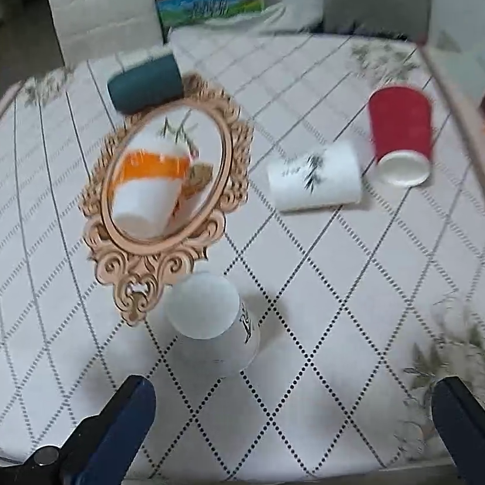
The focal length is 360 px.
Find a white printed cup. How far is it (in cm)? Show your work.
Pixel: (315, 177)
Opposite edges: (268, 189), (361, 169)
Size in the image = sqrt((361 - 268)**2 + (189 - 169)**2) = 95 px
Actual size ~ 8.9 cm
Depth = focal length * actual size / size in the image = 360 * 8.9 / 95 = 33.7 cm
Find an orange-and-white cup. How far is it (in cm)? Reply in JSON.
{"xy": [147, 185], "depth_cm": 32.2}
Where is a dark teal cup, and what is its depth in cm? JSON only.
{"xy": [145, 83], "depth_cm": 41.1}
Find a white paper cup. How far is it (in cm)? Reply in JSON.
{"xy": [209, 323], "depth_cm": 23.0}
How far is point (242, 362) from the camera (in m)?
0.295
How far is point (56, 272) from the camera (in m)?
0.344
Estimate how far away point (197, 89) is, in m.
0.488
